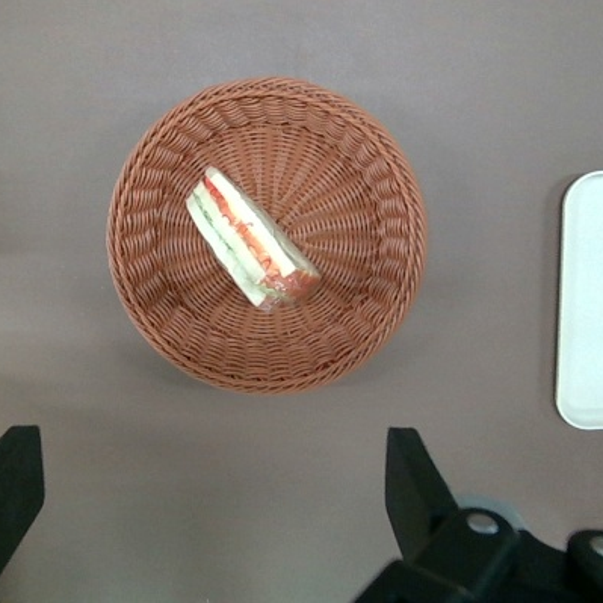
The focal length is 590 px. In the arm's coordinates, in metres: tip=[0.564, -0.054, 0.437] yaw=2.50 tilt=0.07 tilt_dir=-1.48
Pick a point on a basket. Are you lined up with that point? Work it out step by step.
Basket: pixel (324, 168)
Going straight down, the gripper lands at: (263, 269)
Error right in the picture ≈ 0.056 m
Error up in the picture ≈ 0.083 m
Picture right, in the arm's axes = (cos(yaw), sin(yaw)) = (cos(2.50), sin(2.50)) = (-0.801, 0.598)
Picture up, in the arm's axes = (-sin(yaw), cos(yaw)) = (-0.598, -0.801)
Move = error right * picture right + error up * picture up = 0.056 * (-0.801, 0.598) + 0.083 * (-0.598, -0.801) = (-0.094, -0.033) m
Target = tip + move = (0.564, -0.054) + (-0.094, -0.033) = (0.470, -0.087) m
Length of the move = sqrt((-0.094)^2 + (-0.033)^2) = 0.100 m
Lined up (within 0.02 m)? 0.100 >= 0.02, so no
